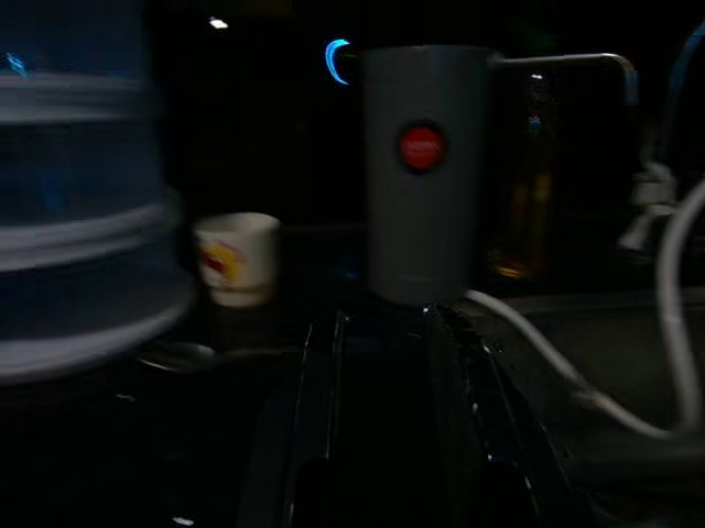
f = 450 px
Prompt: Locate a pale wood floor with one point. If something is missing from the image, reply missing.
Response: missing

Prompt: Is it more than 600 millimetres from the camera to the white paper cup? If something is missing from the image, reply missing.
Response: no

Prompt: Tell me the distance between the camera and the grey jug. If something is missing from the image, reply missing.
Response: The distance from the camera to the grey jug comes out to 416 millimetres.

